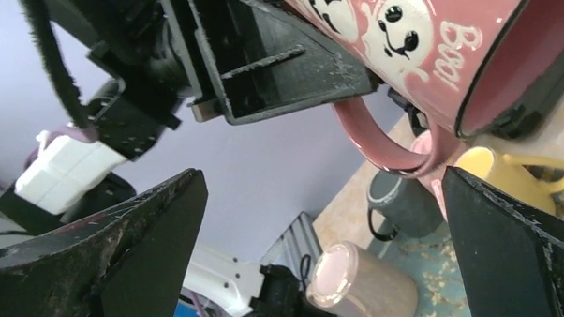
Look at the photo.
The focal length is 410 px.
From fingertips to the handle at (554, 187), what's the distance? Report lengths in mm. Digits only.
399

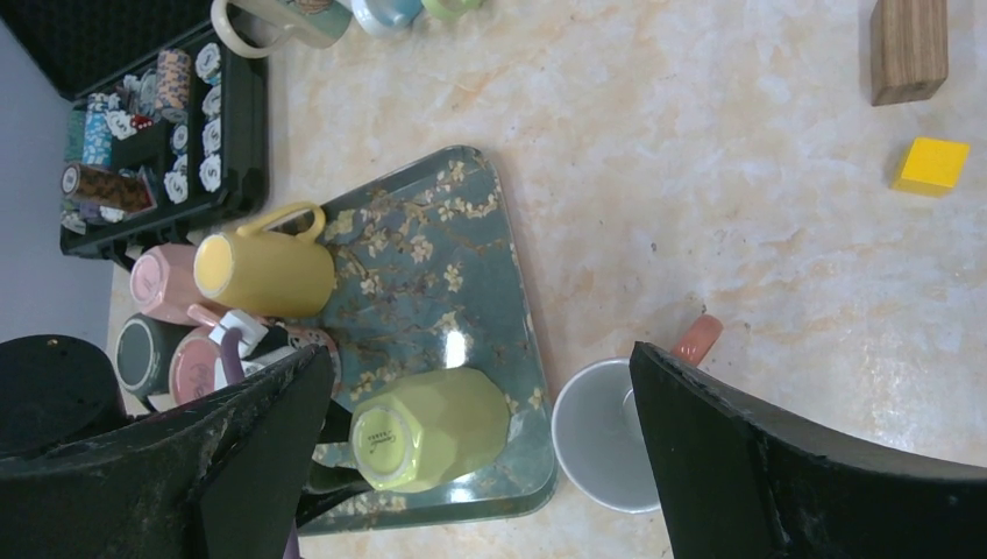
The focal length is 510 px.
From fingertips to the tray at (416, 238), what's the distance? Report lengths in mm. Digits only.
326

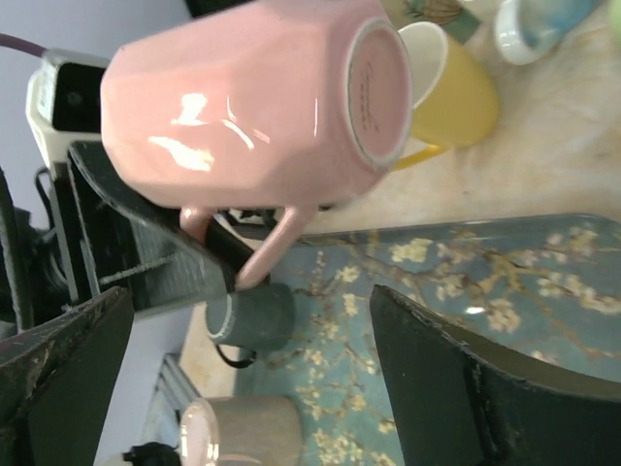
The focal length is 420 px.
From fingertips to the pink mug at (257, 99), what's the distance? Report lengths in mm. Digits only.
66

